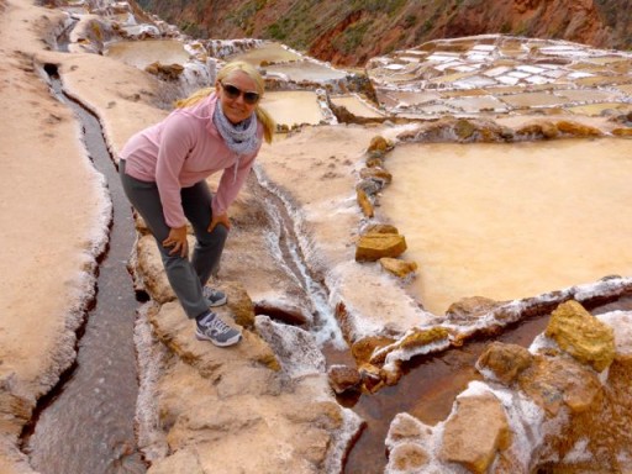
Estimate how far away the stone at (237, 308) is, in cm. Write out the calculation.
Edges: (231, 281), (245, 328)
True span ≈ 30.2 cm
Span in the image = √((245 - 231)² + (328 - 281)²) = 49 px
Focal length ≈ 550 px
Distance from the camera = focal length · true span / span in the image = 550 · 30.2 / 49 = 339.0 cm
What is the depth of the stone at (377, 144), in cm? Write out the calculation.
Edges: (368, 147), (391, 147)
True span ≈ 29.0 cm
Span in the image = 391 - 368 = 23 px
Distance from the camera = focal length · true span / span in the image = 550 · 29.0 / 23 = 693.5 cm
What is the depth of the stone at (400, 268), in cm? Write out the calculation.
Edges: (378, 261), (416, 269)
True span ≈ 31.1 cm
Span in the image = √((416 - 378)² + (269 - 261)²) = 39 px
Distance from the camera = focal length · true span / span in the image = 550 · 31.1 / 39 = 438.6 cm
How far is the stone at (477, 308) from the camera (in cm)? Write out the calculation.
Edges: (445, 312), (502, 303)
True span ≈ 39.0 cm
Span in the image = √((502 - 445)² + (312 - 303)²) = 58 px
Distance from the camera = focal length · true span / span in the image = 550 · 39.0 / 58 = 369.8 cm
